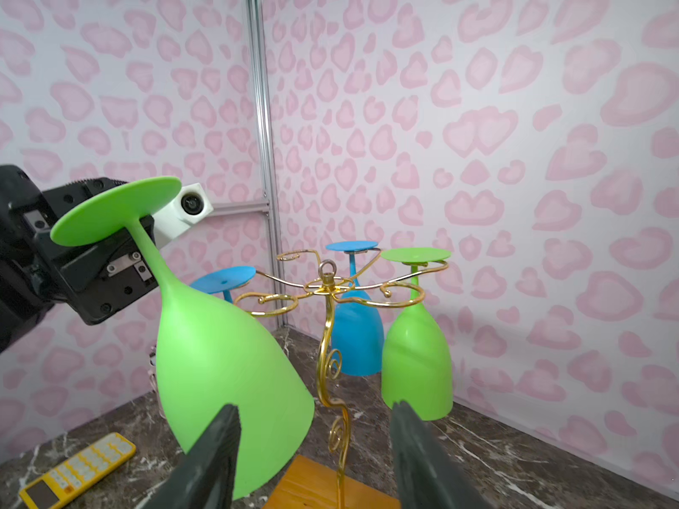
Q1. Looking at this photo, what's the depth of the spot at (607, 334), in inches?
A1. Relative to the camera, the spot at (607, 334) sits at a depth of 18.8in.

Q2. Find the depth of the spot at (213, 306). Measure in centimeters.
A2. Measured from the camera, the spot at (213, 306) is 17.4cm away.

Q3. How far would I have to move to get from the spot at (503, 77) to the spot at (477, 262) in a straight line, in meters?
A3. From the spot at (503, 77) to the spot at (477, 262) it is 0.302m.

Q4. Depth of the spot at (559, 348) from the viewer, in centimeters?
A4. In camera coordinates, the spot at (559, 348) has a depth of 51.8cm.

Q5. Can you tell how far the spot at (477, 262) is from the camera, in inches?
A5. The spot at (477, 262) is at a depth of 22.9in.

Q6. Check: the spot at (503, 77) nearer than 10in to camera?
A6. No

